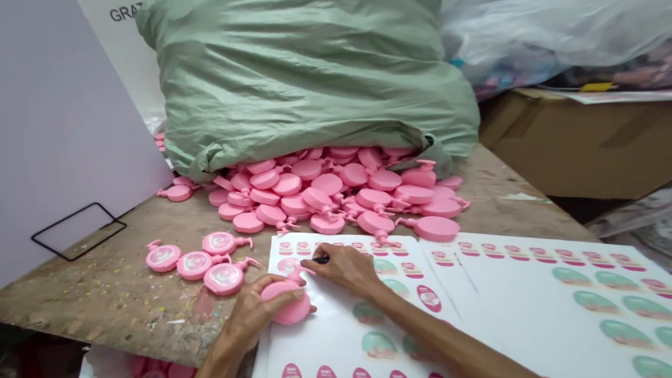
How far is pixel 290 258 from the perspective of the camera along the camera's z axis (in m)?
0.403

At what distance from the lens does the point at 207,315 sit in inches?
11.32

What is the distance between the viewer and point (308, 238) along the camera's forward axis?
1.484 ft

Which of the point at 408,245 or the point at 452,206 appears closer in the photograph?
the point at 408,245

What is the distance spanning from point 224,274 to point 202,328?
4.16 inches

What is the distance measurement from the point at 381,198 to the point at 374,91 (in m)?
0.287

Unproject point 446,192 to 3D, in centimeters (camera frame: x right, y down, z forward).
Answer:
(22.5, 1.6, 62.6)

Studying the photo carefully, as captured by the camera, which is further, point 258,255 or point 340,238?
point 340,238

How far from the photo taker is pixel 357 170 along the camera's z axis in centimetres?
56.7

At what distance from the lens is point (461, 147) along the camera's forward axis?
63.7cm

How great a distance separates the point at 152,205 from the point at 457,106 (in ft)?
2.444

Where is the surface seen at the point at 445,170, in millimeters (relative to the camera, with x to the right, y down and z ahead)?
(219, -48, 625)

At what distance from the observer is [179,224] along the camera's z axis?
1.501 ft

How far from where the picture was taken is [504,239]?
0.529 meters

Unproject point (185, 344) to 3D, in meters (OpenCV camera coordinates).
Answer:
(-0.195, 0.286, 0.244)

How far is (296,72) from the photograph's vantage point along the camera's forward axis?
20.66 inches

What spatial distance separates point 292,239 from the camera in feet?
1.450

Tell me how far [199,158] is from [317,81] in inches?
12.68

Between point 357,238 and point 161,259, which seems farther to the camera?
point 357,238

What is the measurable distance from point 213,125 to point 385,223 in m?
0.463

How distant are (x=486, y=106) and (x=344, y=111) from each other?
55.7 centimetres
